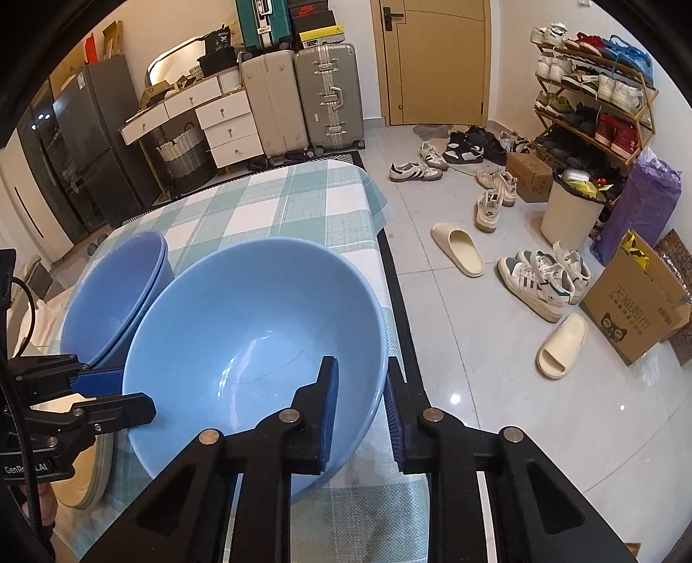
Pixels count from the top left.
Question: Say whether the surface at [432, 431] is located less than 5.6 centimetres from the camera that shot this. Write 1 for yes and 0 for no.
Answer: 0

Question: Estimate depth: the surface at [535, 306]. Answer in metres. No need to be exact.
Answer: 0.75 metres

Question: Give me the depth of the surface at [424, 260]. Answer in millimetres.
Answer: 949 millimetres

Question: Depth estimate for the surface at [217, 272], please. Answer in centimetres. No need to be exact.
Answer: 19 centimetres

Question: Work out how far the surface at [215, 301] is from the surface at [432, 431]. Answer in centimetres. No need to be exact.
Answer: 19 centimetres

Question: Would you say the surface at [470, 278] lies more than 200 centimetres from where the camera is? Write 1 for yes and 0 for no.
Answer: 0

